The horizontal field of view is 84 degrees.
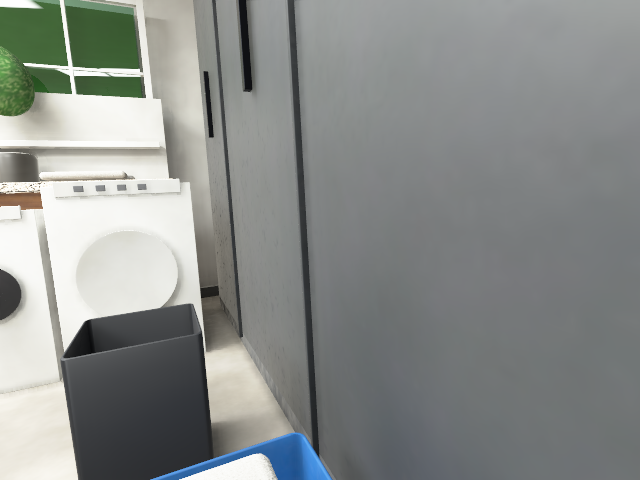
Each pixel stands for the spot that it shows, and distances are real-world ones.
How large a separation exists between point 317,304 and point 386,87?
1.916 feet

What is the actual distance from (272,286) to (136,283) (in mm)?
852

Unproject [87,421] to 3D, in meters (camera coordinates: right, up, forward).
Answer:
(-0.594, -0.464, 0.910)

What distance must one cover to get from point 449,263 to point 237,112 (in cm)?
140.9

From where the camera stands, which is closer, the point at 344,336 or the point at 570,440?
the point at 570,440

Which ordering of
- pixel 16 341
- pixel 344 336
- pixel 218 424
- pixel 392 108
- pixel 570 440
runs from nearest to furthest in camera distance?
pixel 570 440 < pixel 392 108 < pixel 344 336 < pixel 218 424 < pixel 16 341

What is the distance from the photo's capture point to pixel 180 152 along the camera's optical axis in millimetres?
3093

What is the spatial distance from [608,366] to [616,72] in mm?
261

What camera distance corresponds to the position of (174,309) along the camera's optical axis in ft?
4.21

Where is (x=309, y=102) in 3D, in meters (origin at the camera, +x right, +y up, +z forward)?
(-0.026, 0.343, 0.889)

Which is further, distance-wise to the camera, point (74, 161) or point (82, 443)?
point (74, 161)

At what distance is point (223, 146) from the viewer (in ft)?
6.37

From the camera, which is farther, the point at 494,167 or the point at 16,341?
the point at 16,341

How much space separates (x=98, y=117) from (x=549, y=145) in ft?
9.95

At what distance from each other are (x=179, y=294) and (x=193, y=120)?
1.82 m

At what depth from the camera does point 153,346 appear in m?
0.96

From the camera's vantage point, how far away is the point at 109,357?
91.7 cm

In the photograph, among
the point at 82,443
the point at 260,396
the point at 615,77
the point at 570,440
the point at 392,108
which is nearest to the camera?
the point at 615,77

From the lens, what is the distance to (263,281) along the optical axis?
150.0 centimetres

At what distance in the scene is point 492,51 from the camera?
0.41 metres

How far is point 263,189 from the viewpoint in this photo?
135.9cm

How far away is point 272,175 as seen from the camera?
1235mm

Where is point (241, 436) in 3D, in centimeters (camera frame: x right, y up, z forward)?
(-28.3, -70.9, 128.6)
